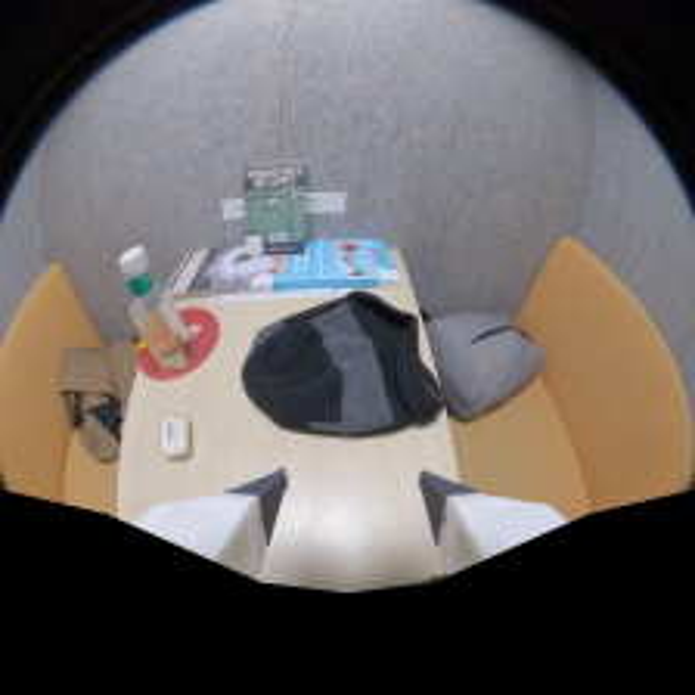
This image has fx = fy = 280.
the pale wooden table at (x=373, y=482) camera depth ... 28.8cm
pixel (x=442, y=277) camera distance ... 75.6cm
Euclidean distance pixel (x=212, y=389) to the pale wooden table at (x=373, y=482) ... 25.8cm
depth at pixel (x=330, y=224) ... 60.9cm
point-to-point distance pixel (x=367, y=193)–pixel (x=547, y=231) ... 60.7cm
